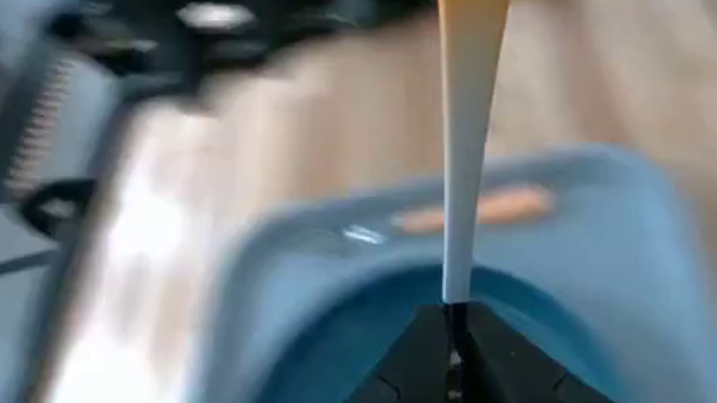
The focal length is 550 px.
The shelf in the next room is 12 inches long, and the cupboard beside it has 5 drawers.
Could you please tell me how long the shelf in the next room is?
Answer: The shelf in the next room is 12 inches long.
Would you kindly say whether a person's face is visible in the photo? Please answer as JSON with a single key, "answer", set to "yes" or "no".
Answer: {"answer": "no"}
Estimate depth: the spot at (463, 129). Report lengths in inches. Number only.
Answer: 3.4
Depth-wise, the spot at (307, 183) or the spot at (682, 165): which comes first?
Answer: spot at (682, 165)
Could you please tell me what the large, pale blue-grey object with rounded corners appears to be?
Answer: It appears to be a tray.
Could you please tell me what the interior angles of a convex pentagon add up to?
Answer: 540 degrees
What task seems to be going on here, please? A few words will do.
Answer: Moving a long, thin object with a gripper
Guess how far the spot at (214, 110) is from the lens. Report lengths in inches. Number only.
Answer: 25.4
